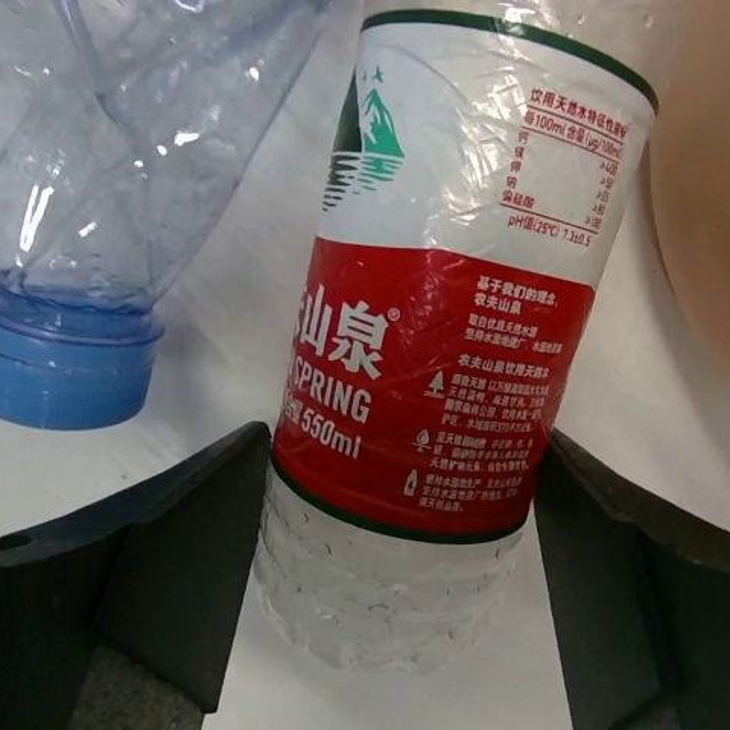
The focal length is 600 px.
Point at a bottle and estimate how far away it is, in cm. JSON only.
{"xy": [496, 117], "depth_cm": 9.5}
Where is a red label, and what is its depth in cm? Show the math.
Location: (432, 353)
Endpoints: (389, 532), (458, 254)
Apparent size = sqrt((458 - 389)^2 + (532 - 254)^2) = 286 px
Actual size ≈ 5.2 cm
Distance = focal length * actual size / apparent size = 600 * 5.2 / 286 = 10.9 cm
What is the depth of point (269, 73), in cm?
14.0
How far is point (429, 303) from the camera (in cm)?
10.2
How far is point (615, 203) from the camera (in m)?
0.106
